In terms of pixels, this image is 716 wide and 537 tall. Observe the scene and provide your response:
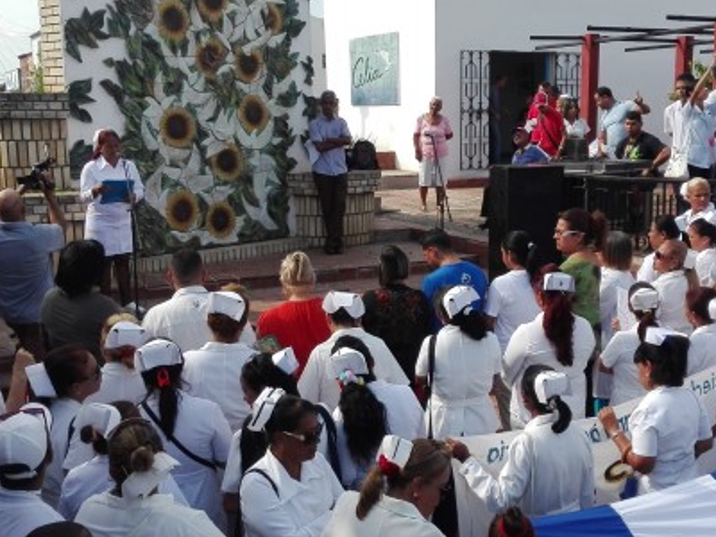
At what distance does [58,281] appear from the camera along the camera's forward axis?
577 cm

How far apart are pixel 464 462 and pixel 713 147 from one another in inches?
269

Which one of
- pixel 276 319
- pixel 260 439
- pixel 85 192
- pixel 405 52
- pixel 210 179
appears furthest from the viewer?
pixel 405 52

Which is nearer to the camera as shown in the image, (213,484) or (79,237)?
(213,484)

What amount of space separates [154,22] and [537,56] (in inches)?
445

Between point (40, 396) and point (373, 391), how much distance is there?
132cm

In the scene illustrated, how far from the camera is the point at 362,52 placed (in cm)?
2074

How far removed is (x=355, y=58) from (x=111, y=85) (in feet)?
38.5

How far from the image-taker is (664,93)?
2139cm

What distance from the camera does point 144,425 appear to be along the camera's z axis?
11.8 feet

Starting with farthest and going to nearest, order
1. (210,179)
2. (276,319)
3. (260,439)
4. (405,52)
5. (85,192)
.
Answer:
(405,52) > (210,179) > (85,192) > (276,319) > (260,439)

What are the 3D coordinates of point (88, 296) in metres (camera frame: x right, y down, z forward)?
(-1.42, 0.15, 5.78)

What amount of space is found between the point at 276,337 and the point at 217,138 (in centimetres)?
548

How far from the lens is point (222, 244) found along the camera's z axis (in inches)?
429

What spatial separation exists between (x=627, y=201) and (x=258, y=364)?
6.07 m

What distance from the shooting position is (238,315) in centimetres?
483

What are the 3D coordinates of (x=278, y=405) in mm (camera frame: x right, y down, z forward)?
(-281, 484, 3831)

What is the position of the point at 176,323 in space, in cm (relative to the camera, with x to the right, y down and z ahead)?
(-93, 28, 560)

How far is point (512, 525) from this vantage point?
319 centimetres

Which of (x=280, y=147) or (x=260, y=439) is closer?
(x=260, y=439)

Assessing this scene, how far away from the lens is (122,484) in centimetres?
349

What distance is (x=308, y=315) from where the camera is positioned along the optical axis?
558 centimetres

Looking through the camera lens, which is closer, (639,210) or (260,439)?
(260,439)
